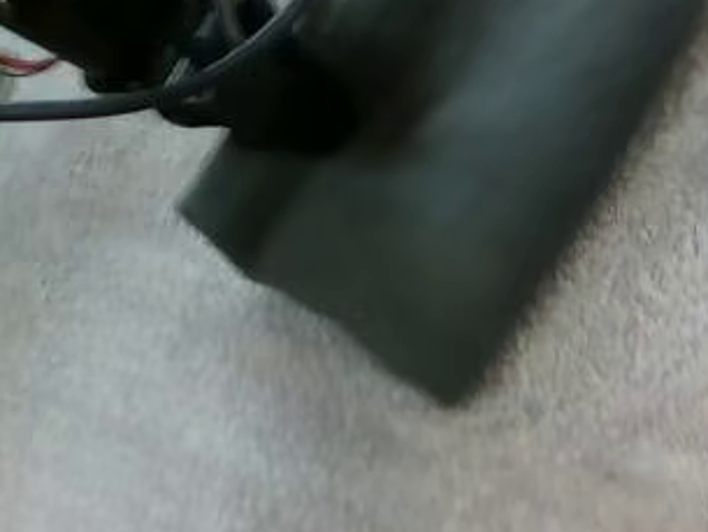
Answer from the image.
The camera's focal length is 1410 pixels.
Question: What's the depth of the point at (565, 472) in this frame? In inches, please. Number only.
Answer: 16.1

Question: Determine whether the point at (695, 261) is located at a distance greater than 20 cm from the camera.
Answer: Yes

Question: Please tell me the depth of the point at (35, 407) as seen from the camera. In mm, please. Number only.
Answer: 582

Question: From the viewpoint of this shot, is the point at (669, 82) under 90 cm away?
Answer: Yes

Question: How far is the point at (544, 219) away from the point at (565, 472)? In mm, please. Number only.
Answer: 79

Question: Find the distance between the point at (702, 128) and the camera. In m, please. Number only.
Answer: 0.423

